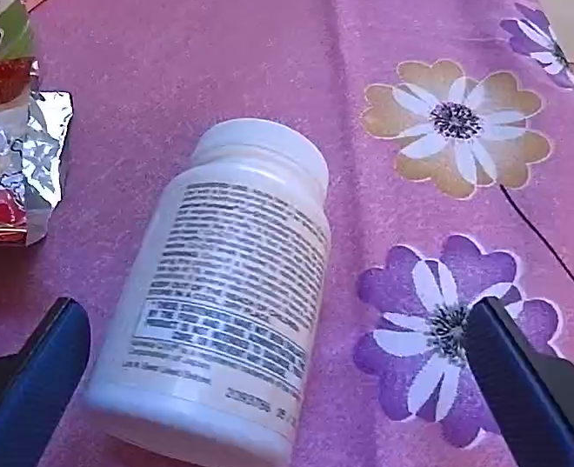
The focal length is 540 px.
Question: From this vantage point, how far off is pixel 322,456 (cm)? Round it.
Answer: 13 cm

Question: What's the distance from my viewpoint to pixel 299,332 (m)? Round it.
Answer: 0.12 m

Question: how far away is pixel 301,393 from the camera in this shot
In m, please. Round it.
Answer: 0.11 m

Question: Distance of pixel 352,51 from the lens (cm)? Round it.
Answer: 22 cm

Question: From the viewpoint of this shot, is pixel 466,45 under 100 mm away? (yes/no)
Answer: no

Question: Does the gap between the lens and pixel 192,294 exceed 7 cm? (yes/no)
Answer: yes

